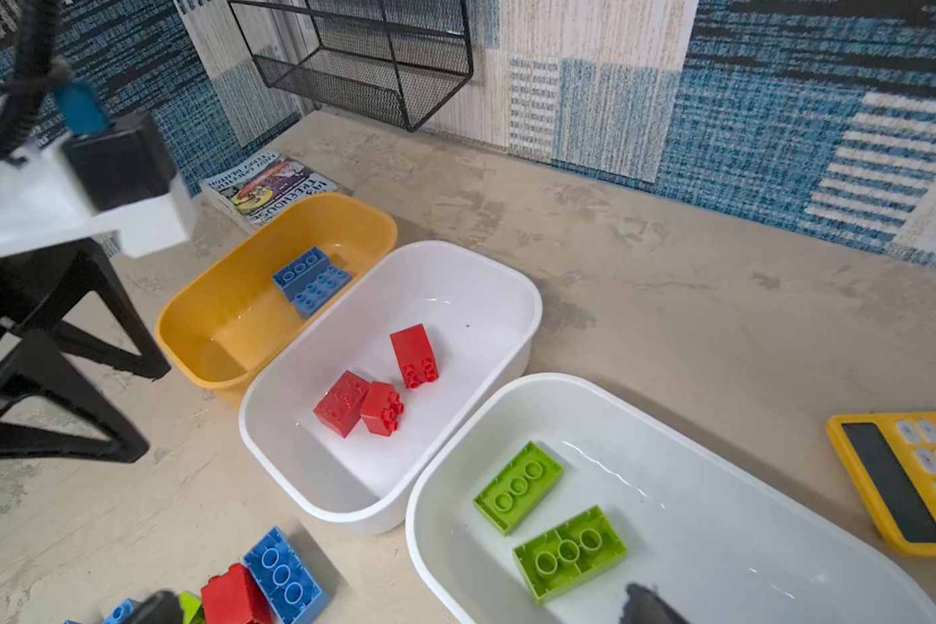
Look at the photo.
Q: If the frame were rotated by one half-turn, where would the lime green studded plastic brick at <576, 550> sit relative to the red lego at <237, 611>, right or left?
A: left
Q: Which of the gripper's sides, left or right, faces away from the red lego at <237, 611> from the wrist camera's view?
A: right
